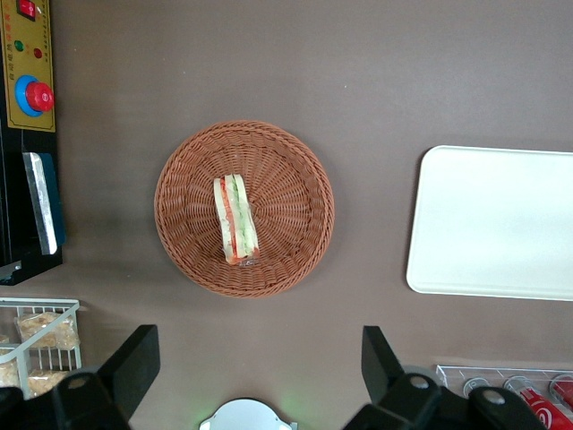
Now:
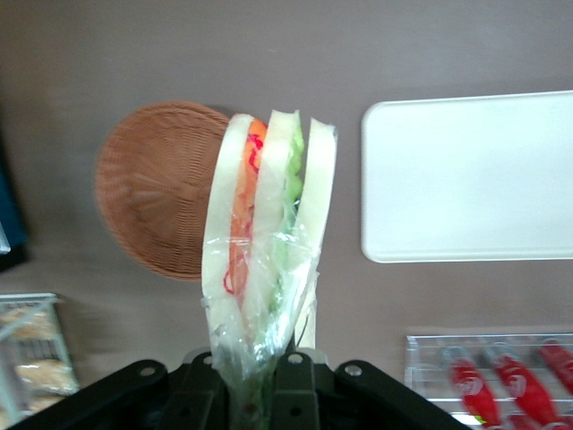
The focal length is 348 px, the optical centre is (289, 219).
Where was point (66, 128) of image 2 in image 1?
[127, 133]
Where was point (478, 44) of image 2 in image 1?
[526, 105]
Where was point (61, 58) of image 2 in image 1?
[136, 66]
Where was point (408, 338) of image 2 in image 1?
[436, 367]
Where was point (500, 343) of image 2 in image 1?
[520, 377]
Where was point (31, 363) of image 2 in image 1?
[42, 374]
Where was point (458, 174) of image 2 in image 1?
[498, 216]
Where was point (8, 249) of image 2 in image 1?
[55, 249]
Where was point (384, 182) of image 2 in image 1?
[431, 217]
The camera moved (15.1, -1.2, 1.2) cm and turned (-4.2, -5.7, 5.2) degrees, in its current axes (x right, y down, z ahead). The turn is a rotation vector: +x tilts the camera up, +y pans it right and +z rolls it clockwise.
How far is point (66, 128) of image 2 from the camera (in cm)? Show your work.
Match in image 1: (127, 133)
Lens distortion: small
Without the rotation = (127, 133) rotated by (4.2, 5.7, -5.2) degrees = (157, 123)
Parallax in x = 157 − 66 = 91 px
Pixels from centre = 157 − 289 = -132 px
Depth = (focal length × move right − pixels from centre × move ahead) / parallax = (348 × 15.1 − (-132) × 1.2) / 91 = (5254.8 − (-158.4)) / 91 = 5413.2 / 91 = 59.5 cm
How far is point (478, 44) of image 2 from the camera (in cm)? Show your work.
Match in image 1: (526, 105)
Lens distortion: small
Without the rotation = (526, 105) rotated by (4.2, 5.7, -5.2) degrees = (575, 40)
Parallax in x = 575 − 478 = 97 px
Pixels from centre = 575 − 289 = 286 px
Depth = (focal length × move right − pixels from centre × move ahead) / parallax = (348 × 15.1 − 286 × 1.2) / 97 = (5254.8 − 343.2) / 97 = 4911.6 / 97 = 50.6 cm
